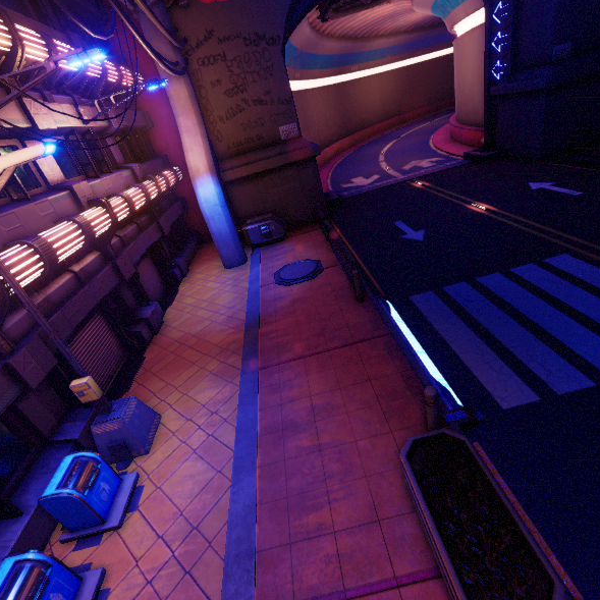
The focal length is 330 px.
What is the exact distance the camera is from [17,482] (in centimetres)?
643

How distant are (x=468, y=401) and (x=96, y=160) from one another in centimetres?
1428

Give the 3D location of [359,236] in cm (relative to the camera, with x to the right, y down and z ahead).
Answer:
(284, -305, 1556)

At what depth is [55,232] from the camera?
767cm

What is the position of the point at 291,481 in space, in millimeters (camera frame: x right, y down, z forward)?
(-145, 3248, 5959)

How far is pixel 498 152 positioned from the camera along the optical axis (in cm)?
2071

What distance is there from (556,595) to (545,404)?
11.8 feet

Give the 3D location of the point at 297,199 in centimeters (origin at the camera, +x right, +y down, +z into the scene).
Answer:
(-11, -562, 1793)

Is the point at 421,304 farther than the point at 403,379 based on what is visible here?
Yes

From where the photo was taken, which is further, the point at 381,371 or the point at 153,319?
the point at 153,319

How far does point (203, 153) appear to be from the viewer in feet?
46.2

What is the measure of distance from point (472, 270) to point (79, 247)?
1163 centimetres

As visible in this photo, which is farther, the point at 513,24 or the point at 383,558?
the point at 513,24

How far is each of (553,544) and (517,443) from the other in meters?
1.50

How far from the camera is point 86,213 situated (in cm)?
916

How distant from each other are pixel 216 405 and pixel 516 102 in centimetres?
2286

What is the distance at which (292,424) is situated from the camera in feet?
23.0

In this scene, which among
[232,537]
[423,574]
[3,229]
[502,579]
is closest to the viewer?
[502,579]

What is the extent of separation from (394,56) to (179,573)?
195 ft

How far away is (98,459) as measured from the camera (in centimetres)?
631

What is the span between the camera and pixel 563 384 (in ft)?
21.0

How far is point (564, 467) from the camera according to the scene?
205 inches

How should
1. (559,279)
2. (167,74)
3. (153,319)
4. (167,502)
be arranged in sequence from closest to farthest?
(167,502), (559,279), (153,319), (167,74)
